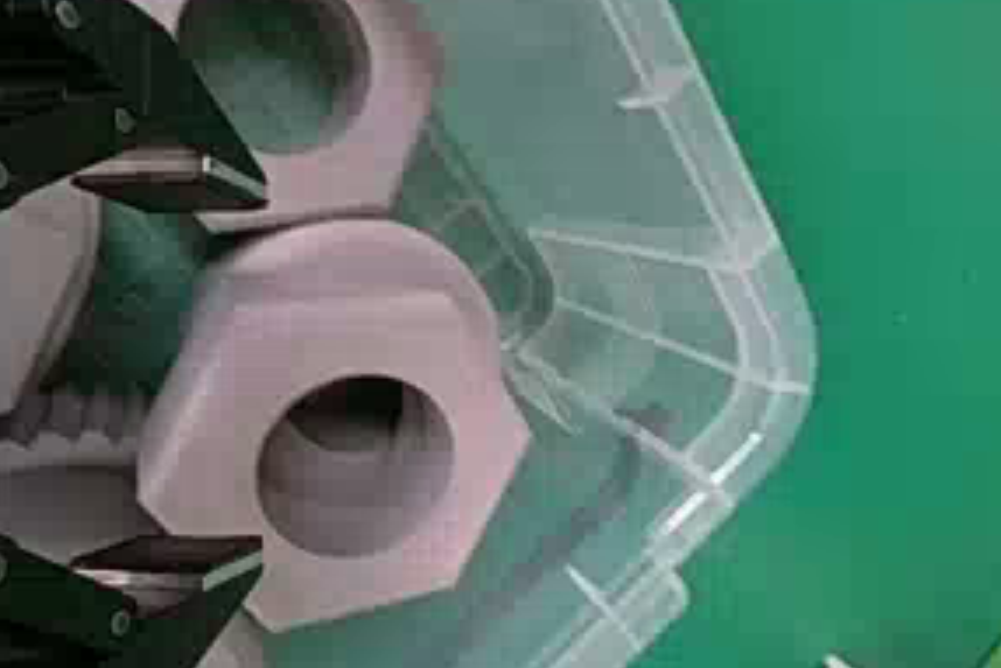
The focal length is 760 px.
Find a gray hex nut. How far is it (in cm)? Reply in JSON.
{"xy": [334, 438], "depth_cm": 23.8}
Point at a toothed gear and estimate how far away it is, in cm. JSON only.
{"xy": [68, 428], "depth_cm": 20.1}
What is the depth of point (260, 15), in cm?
24.3
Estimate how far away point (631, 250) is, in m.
0.23
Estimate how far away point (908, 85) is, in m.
0.39
